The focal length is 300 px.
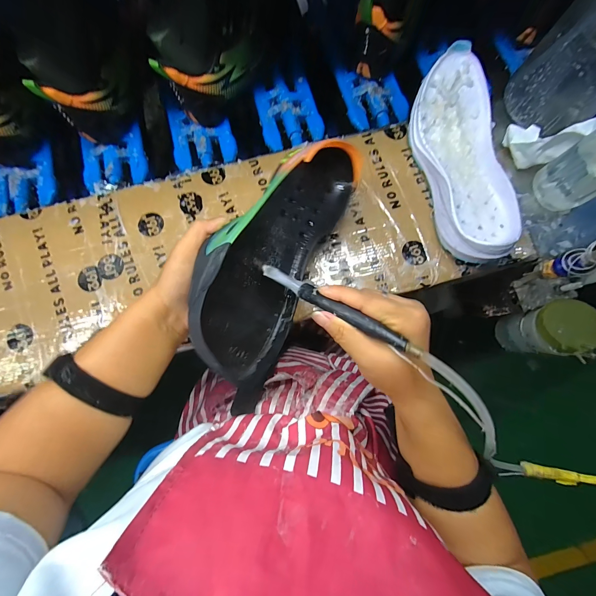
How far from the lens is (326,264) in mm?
392

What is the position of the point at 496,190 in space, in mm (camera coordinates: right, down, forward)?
(251, -136, 380)

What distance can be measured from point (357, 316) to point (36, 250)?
432 millimetres

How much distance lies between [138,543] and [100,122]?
1.695 feet

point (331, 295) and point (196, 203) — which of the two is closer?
point (331, 295)

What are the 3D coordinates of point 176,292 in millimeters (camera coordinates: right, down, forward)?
(-108, -5, 267)

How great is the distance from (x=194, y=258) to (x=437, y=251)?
30.3cm

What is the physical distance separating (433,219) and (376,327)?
250 mm

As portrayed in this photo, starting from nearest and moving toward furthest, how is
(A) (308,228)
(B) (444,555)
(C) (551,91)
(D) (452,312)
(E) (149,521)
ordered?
(E) (149,521), (B) (444,555), (A) (308,228), (C) (551,91), (D) (452,312)

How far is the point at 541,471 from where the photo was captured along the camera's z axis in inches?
13.06

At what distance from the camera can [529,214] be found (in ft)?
1.353

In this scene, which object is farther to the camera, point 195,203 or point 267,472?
point 195,203

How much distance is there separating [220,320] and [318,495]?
0.154m

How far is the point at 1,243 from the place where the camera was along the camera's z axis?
1.321 feet

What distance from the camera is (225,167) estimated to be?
16.63 inches

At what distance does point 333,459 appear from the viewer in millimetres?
224

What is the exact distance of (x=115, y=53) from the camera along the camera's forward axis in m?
0.426

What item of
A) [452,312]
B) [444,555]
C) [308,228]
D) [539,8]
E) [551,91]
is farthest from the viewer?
[452,312]

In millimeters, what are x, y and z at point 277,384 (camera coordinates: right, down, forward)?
(-27, 113, 395)

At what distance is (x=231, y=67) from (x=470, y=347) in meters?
1.191

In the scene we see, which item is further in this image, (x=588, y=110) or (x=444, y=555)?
(x=588, y=110)

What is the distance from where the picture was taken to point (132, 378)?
26.7 centimetres

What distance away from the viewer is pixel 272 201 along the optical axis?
307 millimetres
